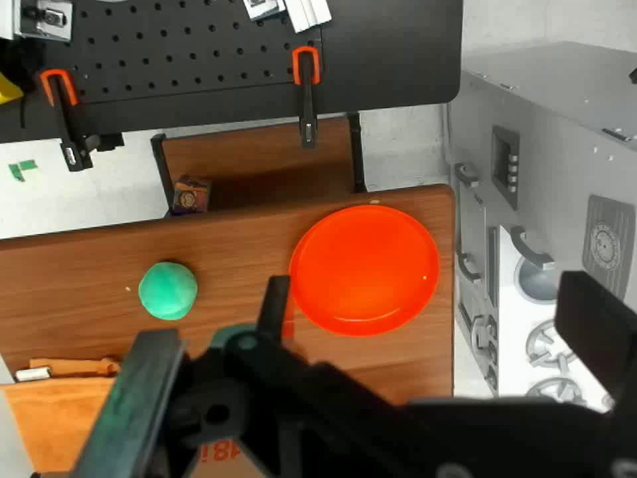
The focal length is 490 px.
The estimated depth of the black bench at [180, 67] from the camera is 20.5 inches.
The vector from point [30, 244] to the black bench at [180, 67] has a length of 10.8 inches.
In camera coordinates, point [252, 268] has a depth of 24.0 inches.
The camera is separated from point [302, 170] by 50.5 inches.
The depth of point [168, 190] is 51.6 inches.
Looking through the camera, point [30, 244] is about 23.0 inches away.
